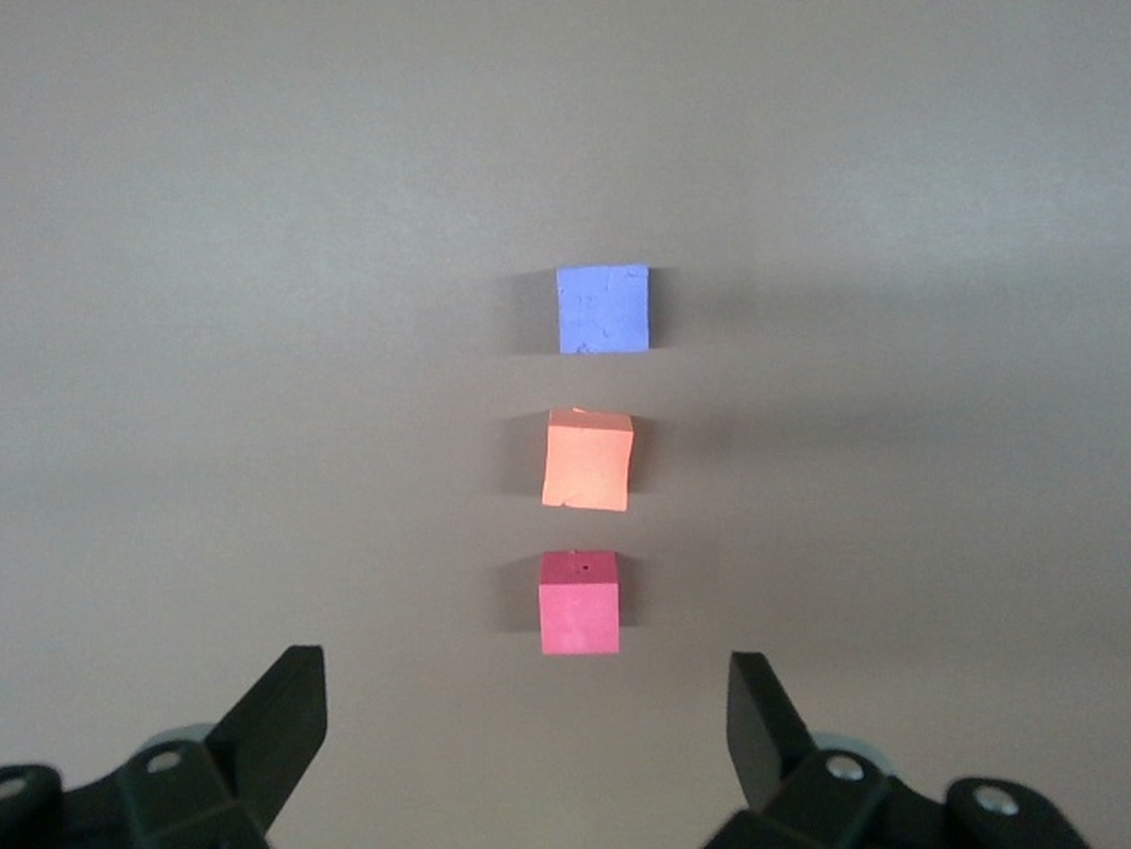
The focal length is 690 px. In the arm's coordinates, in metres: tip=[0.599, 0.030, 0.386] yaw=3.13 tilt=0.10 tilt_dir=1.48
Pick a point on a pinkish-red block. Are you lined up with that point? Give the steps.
Pinkish-red block: pixel (578, 591)
Where the gripper would land: (560, 434)
Error right in the picture ≈ 0.010 m
Error up in the picture ≈ -0.122 m
Picture right, in the arm's axes = (cos(yaw), sin(yaw)) = (cos(3.13), sin(3.13)) = (-1.000, 0.012)
Picture up, in the arm's axes = (-sin(yaw), cos(yaw)) = (-0.012, -1.000)
Move = error right * picture right + error up * picture up = 0.010 * (-1.000, 0.012) + (-0.122) * (-0.012, -1.000) = (-0.009, 0.122) m
Goal = tip + move = (0.599, 0.030) + (-0.009, 0.122) = (0.590, 0.152) m
Distance to move = sqrt((-0.009)^2 + 0.122^2) = 0.122 m
Lined up (within 0.02 m)? 0.122 >= 0.02, so no
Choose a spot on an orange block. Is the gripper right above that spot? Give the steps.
Orange block: pixel (591, 443)
Where the gripper would land: (560, 434)
Error right in the picture ≈ 0.022 m
Error up in the picture ≈ -0.007 m
Picture right, in the arm's axes = (cos(yaw), sin(yaw)) = (cos(3.13), sin(3.13)) = (-1.000, 0.012)
Picture up, in the arm's axes = (-sin(yaw), cos(yaw)) = (-0.012, -1.000)
Move = error right * picture right + error up * picture up = 0.022 * (-1.000, 0.012) + (-0.007) * (-0.012, -1.000) = (-0.022, 0.007) m
Goal = tip + move = (0.599, 0.030) + (-0.022, 0.007) = (0.577, 0.037) m
Distance to move = sqrt((-0.022)^2 + 0.007^2) = 0.023 m
Lined up (within 0.02 m)? 0.023 >= 0.02, so no
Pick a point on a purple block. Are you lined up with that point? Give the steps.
Purple block: pixel (603, 299)
Where the gripper would land: (560, 434)
Error right in the picture ≈ 0.032 m
Error up in the picture ≈ 0.093 m
Picture right, in the arm's axes = (cos(yaw), sin(yaw)) = (cos(3.13), sin(3.13)) = (-1.000, 0.012)
Picture up, in the arm's axes = (-sin(yaw), cos(yaw)) = (-0.012, -1.000)
Move = error right * picture right + error up * picture up = 0.032 * (-1.000, 0.012) + 0.093 * (-0.012, -1.000) = (-0.033, -0.093) m
Goal = tip + move = (0.599, 0.030) + (-0.033, -0.093) = (0.566, -0.063) m
Distance to move = sqrt((-0.033)^2 + (-0.093)^2) = 0.099 m
Lined up (within 0.02 m)? 0.099 >= 0.02, so no
